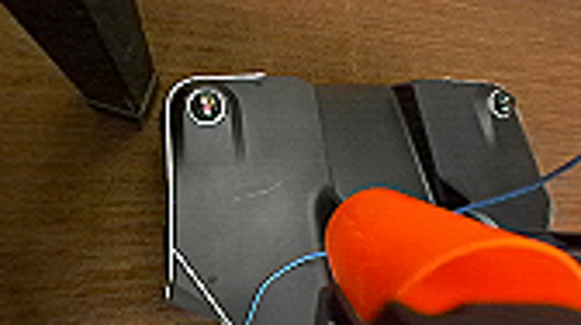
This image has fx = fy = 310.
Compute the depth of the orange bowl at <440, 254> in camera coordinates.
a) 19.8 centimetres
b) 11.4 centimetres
b)
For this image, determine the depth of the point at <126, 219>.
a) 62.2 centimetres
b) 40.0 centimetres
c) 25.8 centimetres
a)
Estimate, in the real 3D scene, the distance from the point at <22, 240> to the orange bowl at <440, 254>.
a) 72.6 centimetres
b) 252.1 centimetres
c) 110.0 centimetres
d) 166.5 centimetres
a)
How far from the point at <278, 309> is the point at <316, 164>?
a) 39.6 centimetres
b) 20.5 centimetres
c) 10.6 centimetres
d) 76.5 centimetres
b)
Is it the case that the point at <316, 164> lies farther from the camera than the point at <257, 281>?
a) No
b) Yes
b)
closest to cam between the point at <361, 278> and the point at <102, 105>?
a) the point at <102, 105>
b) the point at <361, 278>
b)
